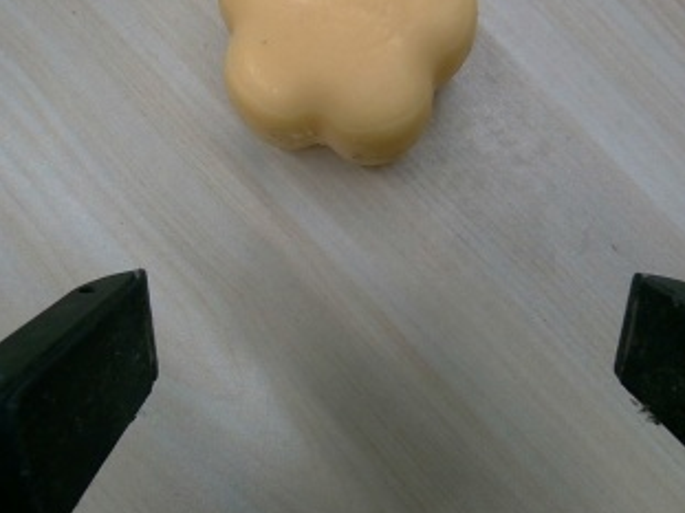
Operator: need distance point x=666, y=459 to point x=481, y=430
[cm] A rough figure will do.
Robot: 5 centimeters
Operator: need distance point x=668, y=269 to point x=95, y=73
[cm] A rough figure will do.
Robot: 18 centimeters
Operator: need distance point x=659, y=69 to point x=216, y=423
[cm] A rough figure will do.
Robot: 17 centimeters
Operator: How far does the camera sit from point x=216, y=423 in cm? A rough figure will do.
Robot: 14 centimeters
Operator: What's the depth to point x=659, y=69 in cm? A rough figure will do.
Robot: 14 centimeters
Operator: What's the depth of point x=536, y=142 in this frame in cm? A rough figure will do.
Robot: 14 centimeters
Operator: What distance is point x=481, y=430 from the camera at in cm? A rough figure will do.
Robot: 14 centimeters
